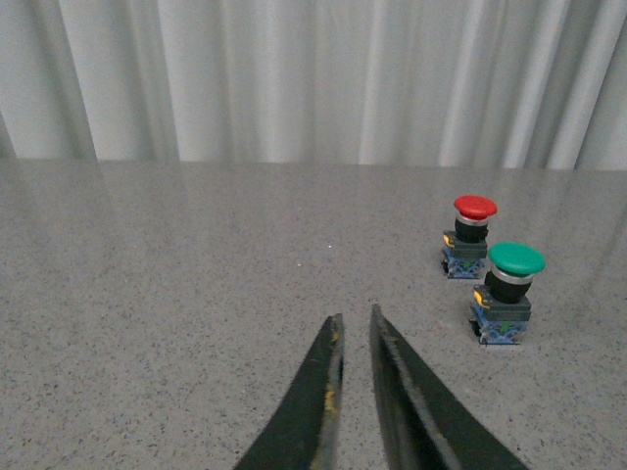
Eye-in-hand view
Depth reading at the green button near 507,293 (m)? Looks like 0.285 metres.
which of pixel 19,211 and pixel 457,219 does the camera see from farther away That would be pixel 19,211.
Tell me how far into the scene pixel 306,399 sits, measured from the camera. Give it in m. Roughly 0.069 metres from the viewpoint.
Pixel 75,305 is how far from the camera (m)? The camera is 0.343 metres from pixel 75,305.
